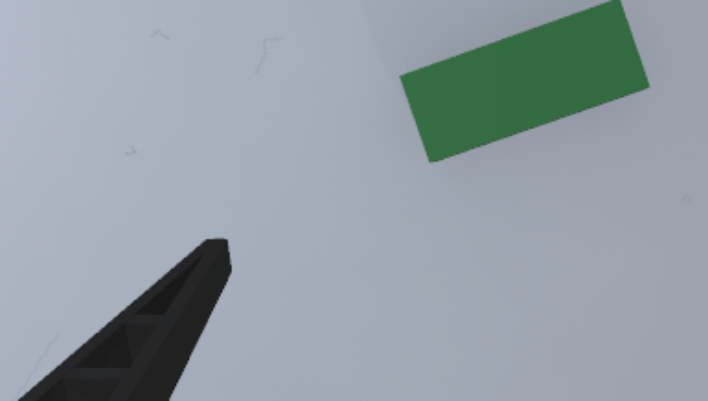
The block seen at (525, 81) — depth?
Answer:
22.9 cm
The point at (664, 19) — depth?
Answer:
23.3 cm
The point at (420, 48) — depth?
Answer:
25.0 cm
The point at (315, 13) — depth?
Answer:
25.6 cm
